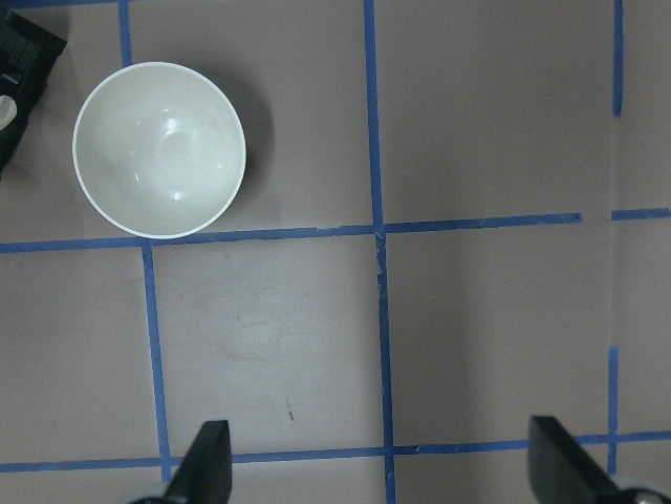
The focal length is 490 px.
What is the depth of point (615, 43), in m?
0.47
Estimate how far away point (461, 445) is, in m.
0.52
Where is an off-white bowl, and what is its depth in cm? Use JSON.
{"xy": [160, 148], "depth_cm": 48.5}
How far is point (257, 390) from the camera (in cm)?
51.4
